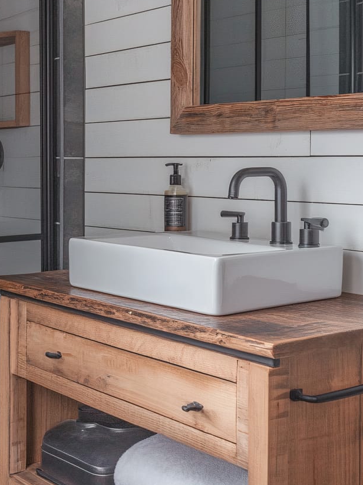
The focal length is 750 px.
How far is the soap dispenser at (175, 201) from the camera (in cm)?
199.5
